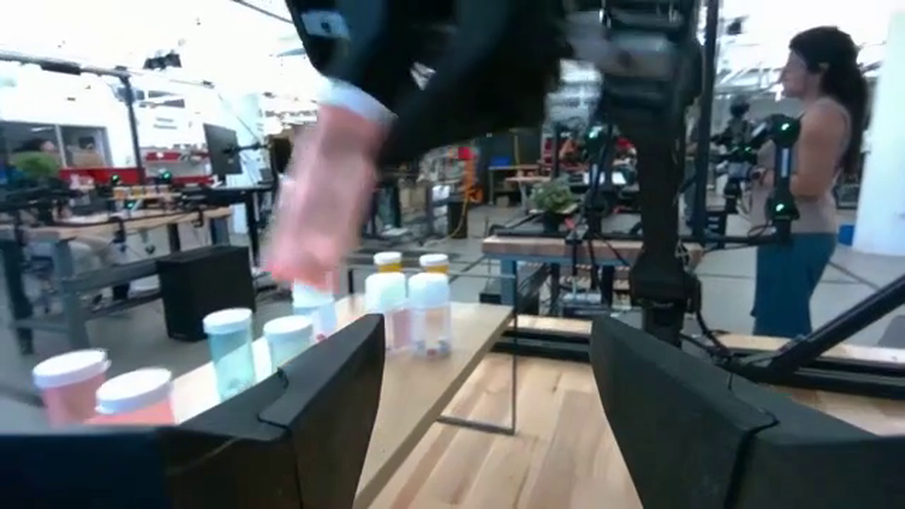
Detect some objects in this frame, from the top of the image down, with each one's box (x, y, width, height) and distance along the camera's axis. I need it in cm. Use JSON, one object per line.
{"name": "black computer monitor", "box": [204, 123, 39, 54], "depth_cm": 407.9}
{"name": "black speaker box", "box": [157, 246, 99, 96], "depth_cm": 283.8}
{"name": "bottle with yellow cap", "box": [373, 252, 30, 21], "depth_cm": 44.9}
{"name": "bottle with yellow cap", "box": [419, 253, 31, 23], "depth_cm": 43.1}
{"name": "clear bottle with white cap", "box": [409, 273, 43, 85], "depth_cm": 35.5}
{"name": "clear bottle with white cap", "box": [365, 273, 46, 79], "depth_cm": 35.7}
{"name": "clear bottle with white cap", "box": [293, 283, 45, 58], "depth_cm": 38.2}
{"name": "clear bottle with white cap", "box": [202, 308, 54, 92], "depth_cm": 27.3}
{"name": "clear bottle with white cap", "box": [263, 315, 50, 54], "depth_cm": 25.6}

